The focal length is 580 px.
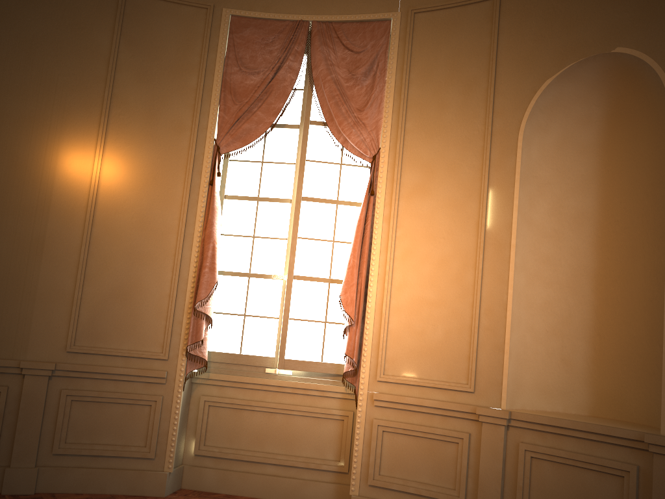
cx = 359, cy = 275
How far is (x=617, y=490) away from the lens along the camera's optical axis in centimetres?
314

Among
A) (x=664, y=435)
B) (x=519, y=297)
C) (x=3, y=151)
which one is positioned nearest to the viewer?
(x=664, y=435)

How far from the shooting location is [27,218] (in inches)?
161

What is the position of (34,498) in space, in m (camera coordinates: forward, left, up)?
(3.84, 2.17, -1.48)

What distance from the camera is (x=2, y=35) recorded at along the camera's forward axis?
4.08 m

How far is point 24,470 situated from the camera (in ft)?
12.8

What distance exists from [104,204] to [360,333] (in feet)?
6.96

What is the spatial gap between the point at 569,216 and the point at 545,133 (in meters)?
0.60

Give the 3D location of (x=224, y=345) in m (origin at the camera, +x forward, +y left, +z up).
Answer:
(4.53, 1.06, -0.55)

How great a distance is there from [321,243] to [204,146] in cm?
118

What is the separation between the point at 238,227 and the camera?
464 cm

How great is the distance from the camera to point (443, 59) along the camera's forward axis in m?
4.24

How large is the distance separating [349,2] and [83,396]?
3.59m

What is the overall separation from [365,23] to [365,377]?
275 cm

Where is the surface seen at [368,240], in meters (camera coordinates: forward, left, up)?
(4.21, -0.07, 0.26)

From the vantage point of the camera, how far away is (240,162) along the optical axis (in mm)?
4715

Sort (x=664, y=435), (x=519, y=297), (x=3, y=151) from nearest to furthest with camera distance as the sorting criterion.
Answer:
1. (x=664, y=435)
2. (x=519, y=297)
3. (x=3, y=151)

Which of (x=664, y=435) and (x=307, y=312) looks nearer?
(x=664, y=435)

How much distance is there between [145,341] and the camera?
4.25m

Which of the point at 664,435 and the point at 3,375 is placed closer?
the point at 664,435

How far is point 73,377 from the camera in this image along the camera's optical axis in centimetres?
411

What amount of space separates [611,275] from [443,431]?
1.51 metres

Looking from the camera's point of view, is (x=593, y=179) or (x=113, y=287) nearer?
(x=593, y=179)
